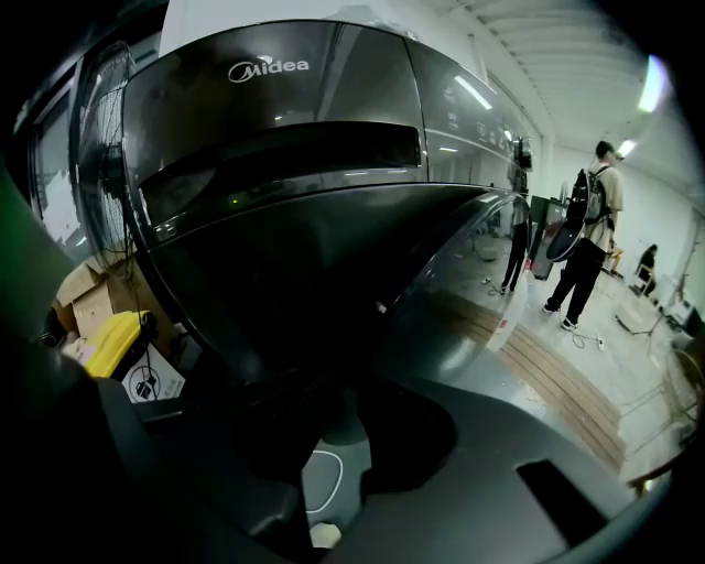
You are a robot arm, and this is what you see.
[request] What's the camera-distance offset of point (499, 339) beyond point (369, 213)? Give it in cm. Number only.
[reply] 57.3
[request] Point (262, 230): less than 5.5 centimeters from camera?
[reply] no
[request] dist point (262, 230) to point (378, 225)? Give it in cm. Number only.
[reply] 7.7
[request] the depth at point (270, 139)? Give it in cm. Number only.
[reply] 7.7
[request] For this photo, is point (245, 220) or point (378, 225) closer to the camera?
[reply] point (245, 220)
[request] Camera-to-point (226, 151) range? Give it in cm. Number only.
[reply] 7.3
